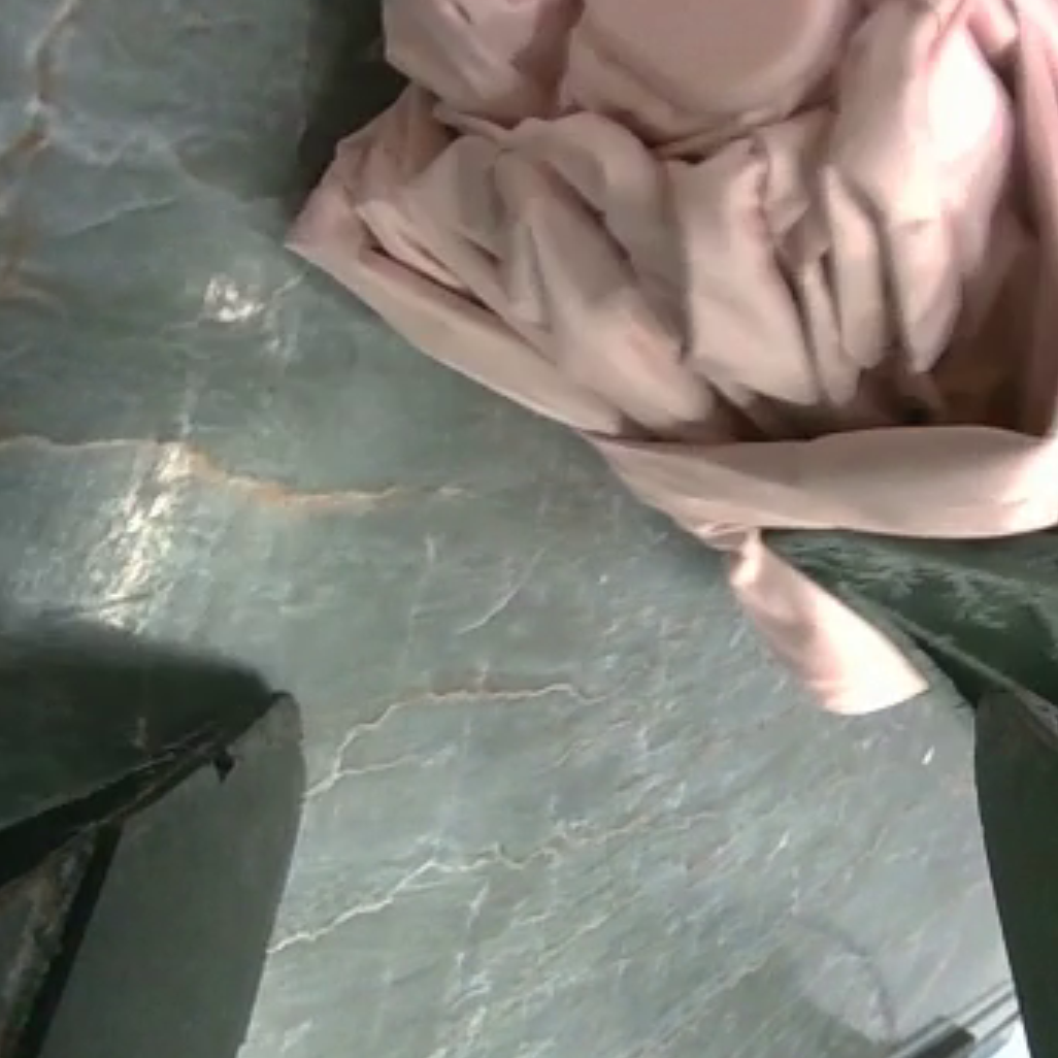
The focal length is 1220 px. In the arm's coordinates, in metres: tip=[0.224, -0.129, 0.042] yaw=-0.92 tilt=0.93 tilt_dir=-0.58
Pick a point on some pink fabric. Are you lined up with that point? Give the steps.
Pink fabric: pixel (778, 168)
Where the gripper would land if lowered vertically: (434, 615)
Gap right in the picture ≈ 0.005 m
Gap up in the picture ≈ 0.069 m
Picture right, in the arm's axes = (cos(yaw), sin(yaw)) = (cos(-0.92), sin(-0.92)) = (0.606, -0.796)
Picture up, in the arm's axes = (-sin(yaw), cos(yaw)) = (0.796, 0.606)
Move = gap right * picture right + gap up * picture up = 0.005 * (0.606, -0.796) + 0.069 * (0.796, 0.606) = (0.058, 0.038) m
Target = tip + move = (0.224, -0.129) + (0.058, 0.038) = (0.282, -0.091) m
Length of the move = sqrt(0.058^2 + 0.038^2) = 0.069 m
Lined up (within 0.02 m)? 0.069 >= 0.02, so no
